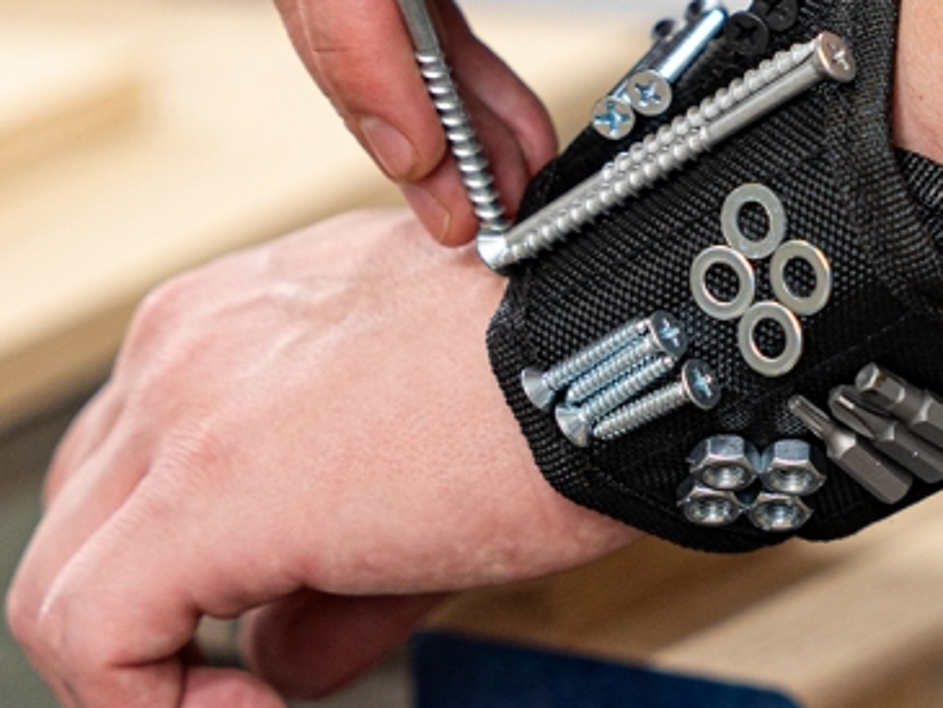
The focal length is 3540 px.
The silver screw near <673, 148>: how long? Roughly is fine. The object referred to as the silver screw near <673, 148> is roughly 8 cm long.
